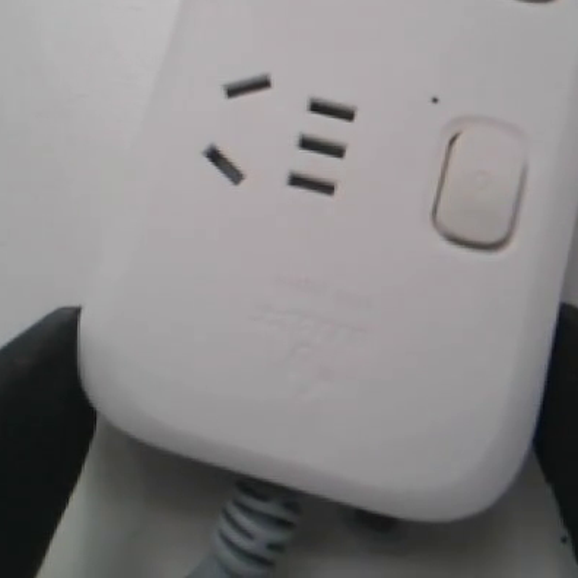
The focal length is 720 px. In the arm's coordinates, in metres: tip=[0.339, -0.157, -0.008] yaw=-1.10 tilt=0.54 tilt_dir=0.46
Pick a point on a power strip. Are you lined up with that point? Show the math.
Power strip: at (321, 308)
Spot straight below the gripper: (318, 386)
Gap right in the image ≈ 0.001 m
Gap up in the image ≈ 0.012 m
Image right, in the arm's axes = (cos(yaw), sin(yaw)) = (cos(-1.10), sin(-1.10)) = (0.454, -0.891)
Image up, in the arm's axes = (-sin(yaw), cos(yaw)) = (0.891, 0.454)
Move = gap right · image right + gap up · image up = 0.001 · (0.454, -0.891) + 0.012 · (0.891, 0.454) = (0.011, 0.005) m
Target = tip + move = (0.339, -0.157) + (0.011, 0.005) = (0.350, -0.152) m
Distance to move = √(0.011² + 0.005²) = 0.012 m
Lined up (within 0.02 m)? 0.012 < 0.02, so yes
